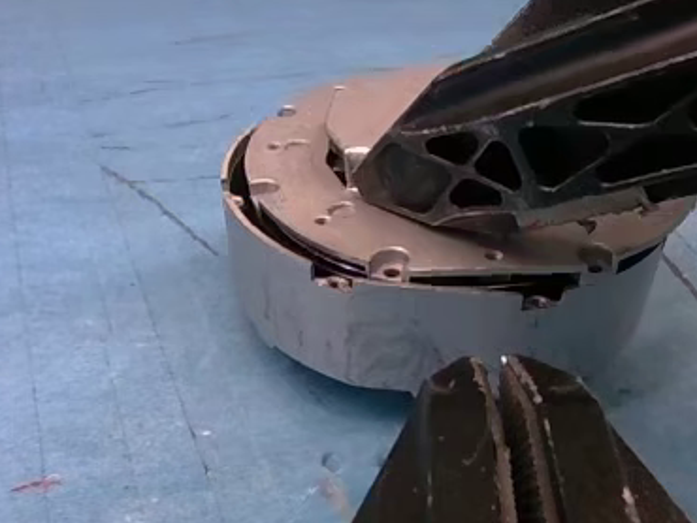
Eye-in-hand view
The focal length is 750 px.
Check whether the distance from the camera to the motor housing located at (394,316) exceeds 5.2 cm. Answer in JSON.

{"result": true}

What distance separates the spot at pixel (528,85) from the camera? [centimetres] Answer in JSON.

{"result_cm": 10.0}

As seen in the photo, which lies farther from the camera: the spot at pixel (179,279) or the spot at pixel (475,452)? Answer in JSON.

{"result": "spot at pixel (179,279)"}

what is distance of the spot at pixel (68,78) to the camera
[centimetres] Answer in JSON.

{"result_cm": 30.0}

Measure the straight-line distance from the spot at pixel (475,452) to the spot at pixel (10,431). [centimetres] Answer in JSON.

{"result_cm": 10.5}

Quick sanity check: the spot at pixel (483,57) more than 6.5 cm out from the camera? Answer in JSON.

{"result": true}

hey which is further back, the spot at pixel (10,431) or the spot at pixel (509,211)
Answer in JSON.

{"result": "spot at pixel (10,431)"}

